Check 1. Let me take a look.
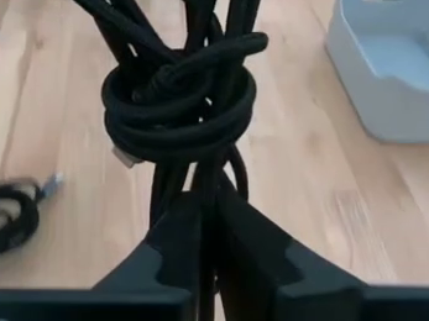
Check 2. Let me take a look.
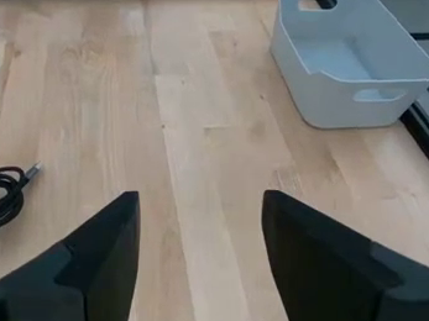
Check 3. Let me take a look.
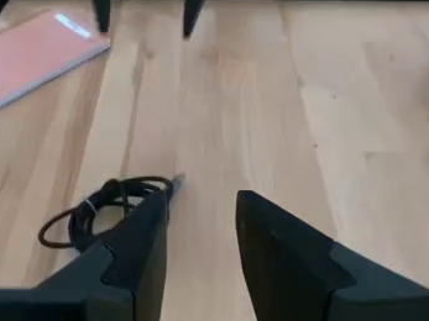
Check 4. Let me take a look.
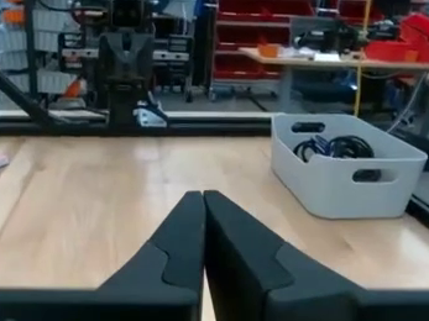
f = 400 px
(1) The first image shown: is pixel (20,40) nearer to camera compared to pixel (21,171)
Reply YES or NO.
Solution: NO.
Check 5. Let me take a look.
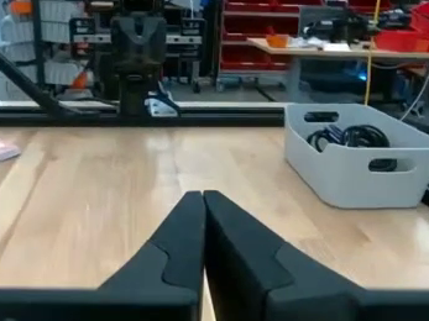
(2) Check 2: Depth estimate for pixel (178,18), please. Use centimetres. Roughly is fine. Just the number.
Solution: 59
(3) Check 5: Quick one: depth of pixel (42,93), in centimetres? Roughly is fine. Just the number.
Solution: 67
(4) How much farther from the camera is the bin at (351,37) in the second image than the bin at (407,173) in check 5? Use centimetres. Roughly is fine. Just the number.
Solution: 11
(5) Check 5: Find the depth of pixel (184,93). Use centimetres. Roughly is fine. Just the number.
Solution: 418
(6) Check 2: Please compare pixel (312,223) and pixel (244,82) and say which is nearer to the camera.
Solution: pixel (312,223)
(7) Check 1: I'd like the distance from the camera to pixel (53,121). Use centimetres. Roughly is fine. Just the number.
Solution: 38
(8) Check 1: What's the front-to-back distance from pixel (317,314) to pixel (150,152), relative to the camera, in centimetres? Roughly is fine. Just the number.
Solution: 5
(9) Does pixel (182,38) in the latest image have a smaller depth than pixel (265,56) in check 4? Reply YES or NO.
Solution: YES.
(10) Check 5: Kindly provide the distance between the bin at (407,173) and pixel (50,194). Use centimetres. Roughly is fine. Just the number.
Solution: 41
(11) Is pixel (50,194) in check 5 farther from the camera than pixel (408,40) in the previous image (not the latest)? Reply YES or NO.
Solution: NO.
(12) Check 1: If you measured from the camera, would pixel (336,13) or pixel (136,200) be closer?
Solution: pixel (136,200)
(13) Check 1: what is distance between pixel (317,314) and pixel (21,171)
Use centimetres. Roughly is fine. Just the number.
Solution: 35
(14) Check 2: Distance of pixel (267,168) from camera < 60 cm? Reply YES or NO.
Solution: YES.
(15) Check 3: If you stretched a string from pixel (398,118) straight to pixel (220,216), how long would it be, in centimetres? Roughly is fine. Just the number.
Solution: 23
